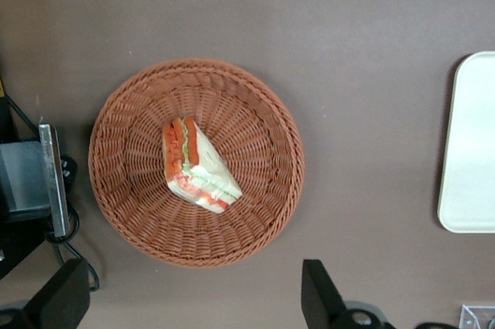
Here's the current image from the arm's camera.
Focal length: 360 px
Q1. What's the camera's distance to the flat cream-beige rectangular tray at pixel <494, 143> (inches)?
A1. Around 20.5 inches.

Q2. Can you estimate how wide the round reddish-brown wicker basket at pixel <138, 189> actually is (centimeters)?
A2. roughly 29.1 centimeters

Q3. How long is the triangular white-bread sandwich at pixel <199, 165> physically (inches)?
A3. It's about 5.7 inches long.

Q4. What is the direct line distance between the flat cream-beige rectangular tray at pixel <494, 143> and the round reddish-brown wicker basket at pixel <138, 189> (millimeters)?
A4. Around 525 millimeters.

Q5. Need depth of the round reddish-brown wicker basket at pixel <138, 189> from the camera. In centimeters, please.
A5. Looks like 54.6 centimeters.

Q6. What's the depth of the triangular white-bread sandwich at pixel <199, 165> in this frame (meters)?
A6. Roughly 0.410 meters from the viewpoint.

